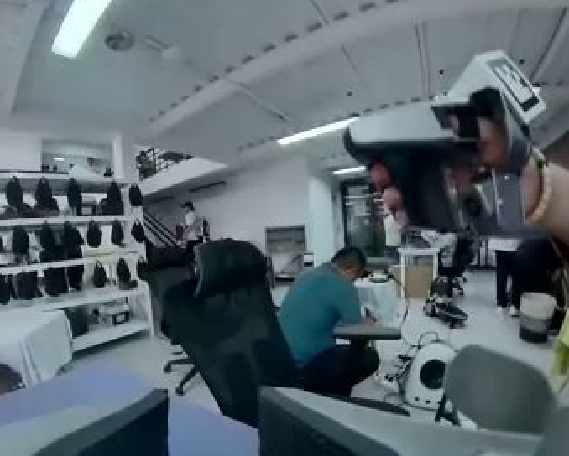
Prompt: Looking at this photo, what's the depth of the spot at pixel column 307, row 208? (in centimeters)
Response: 539.4 centimeters

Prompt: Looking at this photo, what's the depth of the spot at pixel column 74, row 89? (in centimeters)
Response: 198.4 centimeters

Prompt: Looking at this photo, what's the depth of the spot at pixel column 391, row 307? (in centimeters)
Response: 174.9 centimeters

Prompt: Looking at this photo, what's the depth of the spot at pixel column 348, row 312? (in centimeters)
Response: 132.9 centimeters

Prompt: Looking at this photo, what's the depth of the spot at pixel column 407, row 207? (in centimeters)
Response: 21.3 centimeters

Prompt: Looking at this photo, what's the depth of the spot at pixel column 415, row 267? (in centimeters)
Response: 395.2 centimeters

